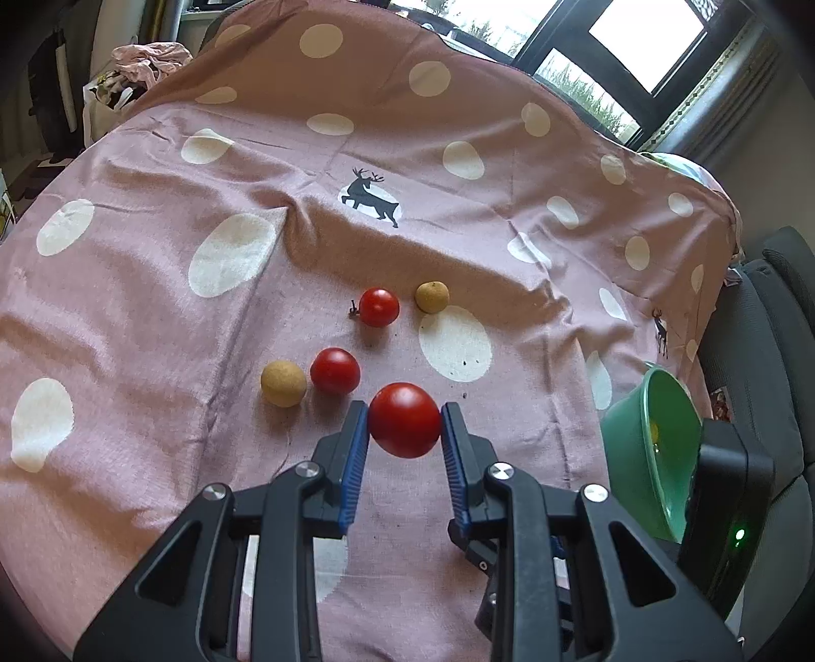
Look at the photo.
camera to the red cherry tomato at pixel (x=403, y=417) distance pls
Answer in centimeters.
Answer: Its depth is about 10.9 cm.
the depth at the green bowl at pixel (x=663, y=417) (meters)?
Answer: 0.266 m.
